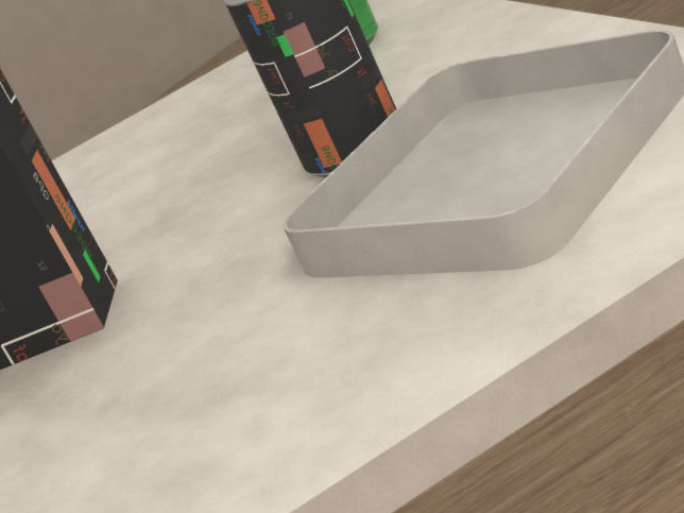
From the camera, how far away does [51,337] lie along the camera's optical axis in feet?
2.599

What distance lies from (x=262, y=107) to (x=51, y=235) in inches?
11.52

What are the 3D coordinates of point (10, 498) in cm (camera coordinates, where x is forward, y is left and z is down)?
(66.1, 15.5, 11.3)

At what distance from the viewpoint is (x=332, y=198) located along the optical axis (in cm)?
77.0

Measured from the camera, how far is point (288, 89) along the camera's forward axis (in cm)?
82.0

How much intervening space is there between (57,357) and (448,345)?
263 mm

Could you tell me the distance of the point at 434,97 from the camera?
2.760 ft

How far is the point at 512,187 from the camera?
722 millimetres

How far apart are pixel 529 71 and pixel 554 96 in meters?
0.023

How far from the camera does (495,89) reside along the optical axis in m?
0.837

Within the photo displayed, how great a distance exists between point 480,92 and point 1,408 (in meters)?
0.330

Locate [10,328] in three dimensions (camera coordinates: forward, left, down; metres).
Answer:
(0.790, 0.185, 0.040)

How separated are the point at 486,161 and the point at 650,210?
0.444 ft

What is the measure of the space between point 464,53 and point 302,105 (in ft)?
0.543

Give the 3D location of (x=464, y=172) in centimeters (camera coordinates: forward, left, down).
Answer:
(76.4, -6.6, -4.5)

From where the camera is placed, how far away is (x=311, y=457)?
584 mm

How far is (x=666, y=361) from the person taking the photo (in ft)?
6.750

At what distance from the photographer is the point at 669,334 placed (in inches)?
83.29
